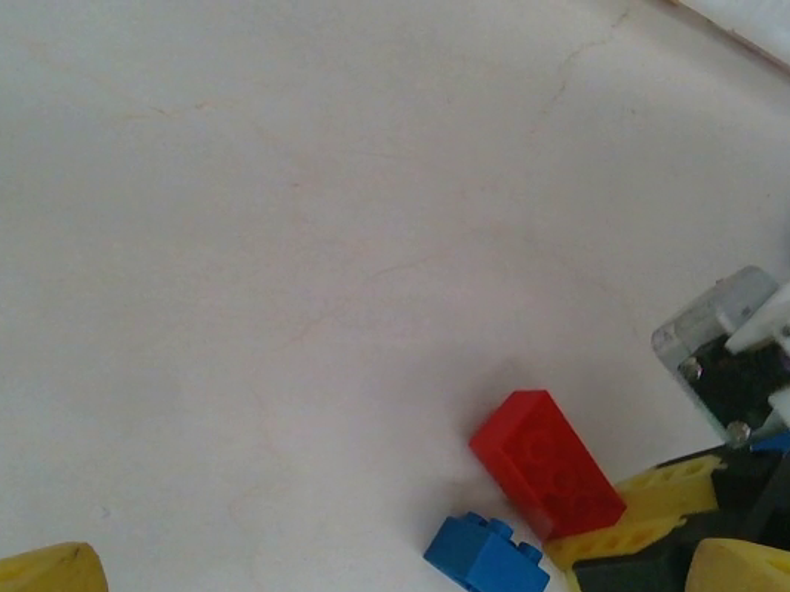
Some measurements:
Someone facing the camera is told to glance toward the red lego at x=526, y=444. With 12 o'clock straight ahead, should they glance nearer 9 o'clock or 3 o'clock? 9 o'clock
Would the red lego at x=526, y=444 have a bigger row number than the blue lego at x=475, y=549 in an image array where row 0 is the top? no
